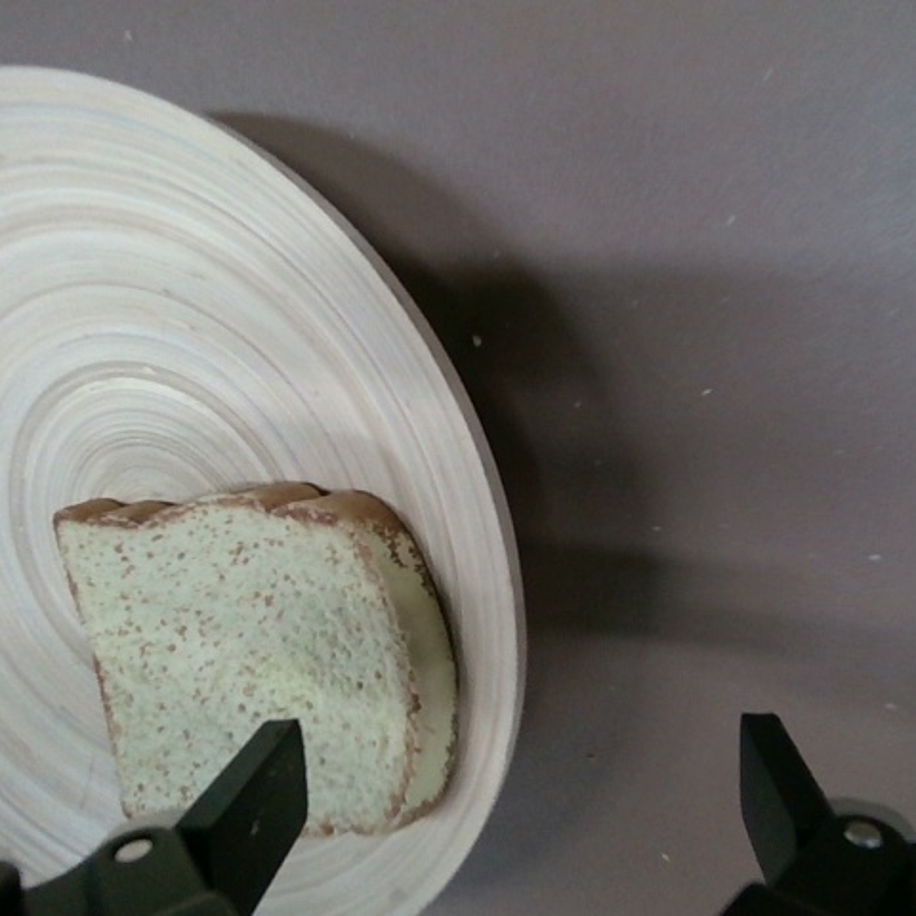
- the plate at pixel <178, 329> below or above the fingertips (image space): above
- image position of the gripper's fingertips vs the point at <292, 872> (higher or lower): higher
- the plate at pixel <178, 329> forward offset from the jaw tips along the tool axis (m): 0.079
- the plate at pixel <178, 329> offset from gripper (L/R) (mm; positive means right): -112
